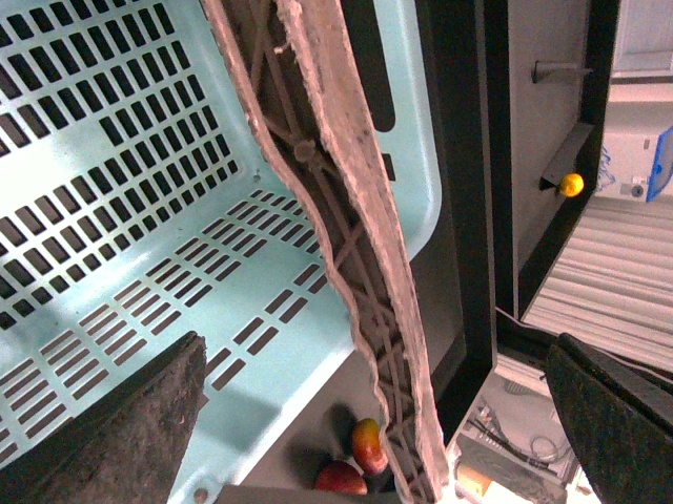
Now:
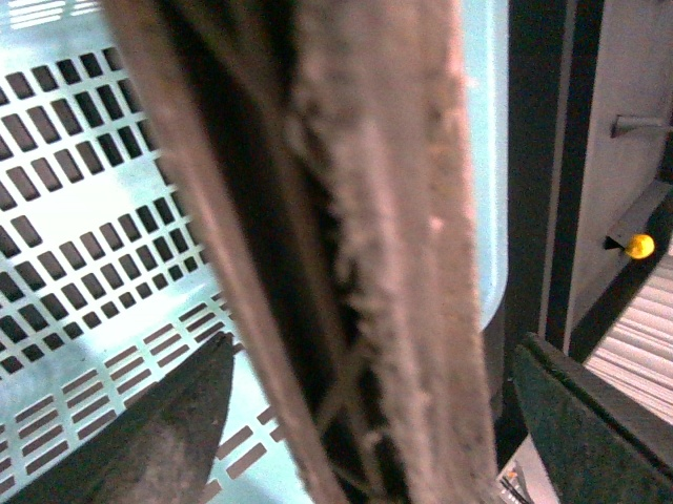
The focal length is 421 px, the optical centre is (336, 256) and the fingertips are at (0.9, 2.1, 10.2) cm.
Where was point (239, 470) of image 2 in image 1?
[224, 382]
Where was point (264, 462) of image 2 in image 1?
[246, 371]
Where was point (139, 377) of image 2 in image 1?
[115, 328]
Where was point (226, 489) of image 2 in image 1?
[214, 399]
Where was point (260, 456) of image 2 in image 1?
[241, 367]
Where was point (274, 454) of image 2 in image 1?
[253, 364]
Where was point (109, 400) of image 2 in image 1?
[90, 352]
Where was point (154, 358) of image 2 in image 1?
[127, 311]
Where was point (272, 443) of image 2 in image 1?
[250, 357]
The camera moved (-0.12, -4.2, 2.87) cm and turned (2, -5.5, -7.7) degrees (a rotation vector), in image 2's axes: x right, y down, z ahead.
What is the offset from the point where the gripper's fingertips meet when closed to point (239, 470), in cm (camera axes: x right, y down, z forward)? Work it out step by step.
In image 1: (224, 382)
Lens distortion: small
With the camera's turn undone = (224, 382) rotated by (-2, 5.5, 7.7) degrees = (249, 382)
Shift in y = 382 - 470 = -88 px
Pixels from centre = 382 - 256 = 126 px
Depth = (focal length · move down - pixels from centre · move ahead) / shift = (421 · (-4.2) - 126 · 2.87) / (-88) = (-1768.2 - 361.62) / (-88) = -2129.82 / (-88) = 24.2 cm
Right of the camera ≈ -5.6 cm
Down from the camera ≈ 12.5 cm
Offset = (right, down, depth) - fingertips = (-5.6, 12.5, 24.2) - (0.9, 2.1, 10.2) = (-6.5, 10.4, 14.0) cm
Between the fingers? no
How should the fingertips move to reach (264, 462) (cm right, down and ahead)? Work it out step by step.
In image 1: (246, 371)
Lens distortion: small
With the camera's turn undone = (246, 371) rotated by (-2, 5.5, 7.7) degrees = (271, 374)
Shift in y = 374 - 462 = -88 px
Pixels from centre = 374 - 256 = 118 px
Depth = (focal length · move down - pixels from centre · move ahead) / shift = (421 · (-4.2) - 118 · 2.87) / (-88) = (-1768.2 - 338.66) / (-88) = -2106.86 / (-88) = 23.9 cm
Right of the camera ≈ -4.1 cm
Down from the camera ≈ 11.9 cm
Offset = (right, down, depth) - fingertips = (-4.1, 11.9, 23.9) - (0.9, 2.1, 10.2) = (-5.0, 9.8, 13.7) cm
Between the fingers? no
